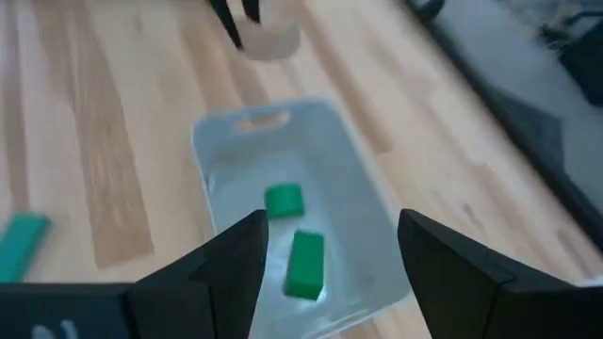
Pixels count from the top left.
wrist-cam TCP alignment to the small green block @ (28, 224): Left 24.4 centimeters / down 7.6 centimeters
end effector approach offset of the small green block @ (28, 224): 12.6 centimeters
